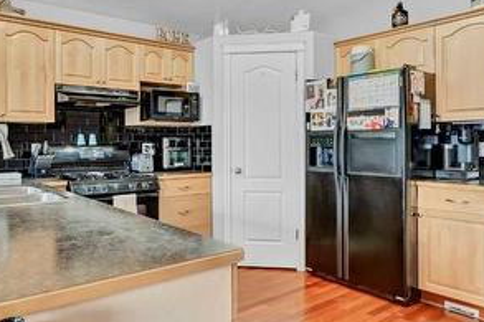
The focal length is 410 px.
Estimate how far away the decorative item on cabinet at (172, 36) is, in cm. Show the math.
Endpoints: (154, 31), (190, 38)
Real size ~ 37.7 cm
Apparent size = sqrt((190 - 154)**2 + (38 - 31)**2) = 37 px
Distance = focal length * real size / apparent size = 410 * 37.7 / 37 = 417.8 cm
